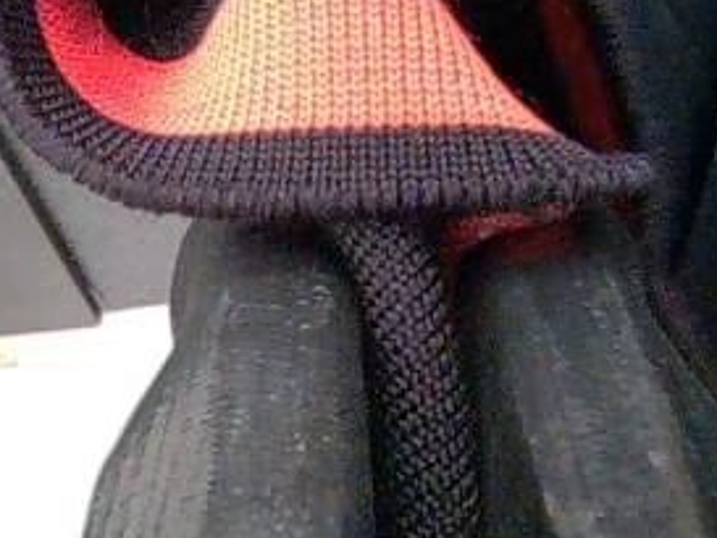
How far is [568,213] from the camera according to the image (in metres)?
0.07

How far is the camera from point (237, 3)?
8.2cm

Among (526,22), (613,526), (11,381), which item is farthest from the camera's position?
(11,381)

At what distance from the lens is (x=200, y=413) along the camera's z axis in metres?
0.06

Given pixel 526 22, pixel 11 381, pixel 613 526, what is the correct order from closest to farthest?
pixel 613 526
pixel 526 22
pixel 11 381

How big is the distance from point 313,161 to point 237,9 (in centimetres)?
1.9

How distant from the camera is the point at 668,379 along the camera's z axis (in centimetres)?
6.3

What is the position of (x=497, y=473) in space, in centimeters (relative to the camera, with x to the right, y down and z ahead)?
(0.8, 1.2, 6.6)

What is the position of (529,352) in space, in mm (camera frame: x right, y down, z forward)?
(10, 5, 65)

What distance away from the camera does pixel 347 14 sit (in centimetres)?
7.7

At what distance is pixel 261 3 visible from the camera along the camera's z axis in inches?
3.17

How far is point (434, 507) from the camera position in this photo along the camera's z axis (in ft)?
0.22

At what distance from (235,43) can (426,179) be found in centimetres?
2.1

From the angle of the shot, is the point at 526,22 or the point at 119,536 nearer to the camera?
the point at 119,536

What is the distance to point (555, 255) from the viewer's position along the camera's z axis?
0.07 m

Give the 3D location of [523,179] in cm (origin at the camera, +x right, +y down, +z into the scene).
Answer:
(1.0, -0.6, 6.8)

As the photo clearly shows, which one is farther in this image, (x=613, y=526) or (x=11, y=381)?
(x=11, y=381)

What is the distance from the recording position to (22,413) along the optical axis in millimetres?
1042

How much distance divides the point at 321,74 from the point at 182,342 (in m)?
0.02

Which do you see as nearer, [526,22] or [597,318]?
[597,318]

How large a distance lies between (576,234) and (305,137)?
1.9cm
